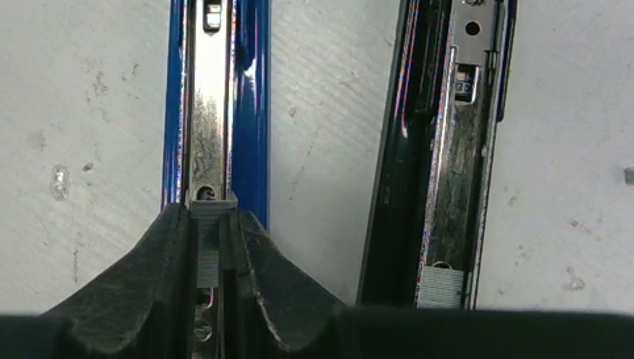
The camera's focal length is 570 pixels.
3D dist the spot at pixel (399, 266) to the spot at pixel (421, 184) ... 3 centimeters.
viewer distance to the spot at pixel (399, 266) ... 18 centimeters.
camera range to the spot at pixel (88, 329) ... 7 centimeters.
